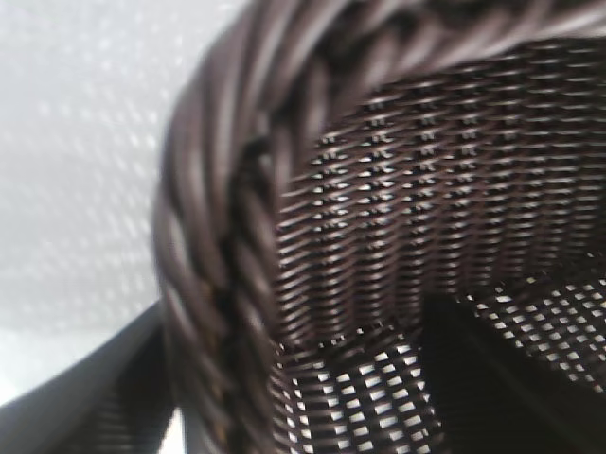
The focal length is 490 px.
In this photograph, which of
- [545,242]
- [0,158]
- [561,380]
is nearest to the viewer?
[561,380]

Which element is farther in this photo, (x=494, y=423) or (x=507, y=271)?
(x=507, y=271)

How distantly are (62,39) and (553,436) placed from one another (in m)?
0.170

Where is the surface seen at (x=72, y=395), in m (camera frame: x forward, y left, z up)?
(0.074, 0.036, -0.027)

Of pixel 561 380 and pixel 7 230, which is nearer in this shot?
pixel 561 380

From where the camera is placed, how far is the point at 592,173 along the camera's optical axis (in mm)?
229

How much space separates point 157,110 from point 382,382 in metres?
0.141

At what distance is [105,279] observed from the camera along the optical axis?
0.643 feet

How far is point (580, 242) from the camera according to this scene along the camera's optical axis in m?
0.240

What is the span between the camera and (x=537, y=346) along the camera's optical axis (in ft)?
0.712

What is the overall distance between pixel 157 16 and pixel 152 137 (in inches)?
1.66

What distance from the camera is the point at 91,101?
0.557 feet

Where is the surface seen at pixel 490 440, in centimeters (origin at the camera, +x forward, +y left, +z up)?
(8.8, -3.3, -4.0)

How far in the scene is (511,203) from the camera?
0.733 ft

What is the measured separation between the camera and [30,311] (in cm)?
18.8

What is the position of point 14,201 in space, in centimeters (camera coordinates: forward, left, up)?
(17.2, 10.2, 0.5)

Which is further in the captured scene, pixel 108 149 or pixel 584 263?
pixel 584 263

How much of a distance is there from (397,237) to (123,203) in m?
0.113

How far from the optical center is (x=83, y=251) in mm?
188

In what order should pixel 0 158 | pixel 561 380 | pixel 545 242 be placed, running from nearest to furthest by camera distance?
pixel 561 380 < pixel 0 158 < pixel 545 242

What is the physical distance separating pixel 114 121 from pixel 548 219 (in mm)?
194

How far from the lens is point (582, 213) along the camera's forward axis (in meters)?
0.234

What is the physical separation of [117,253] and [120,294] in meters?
0.018
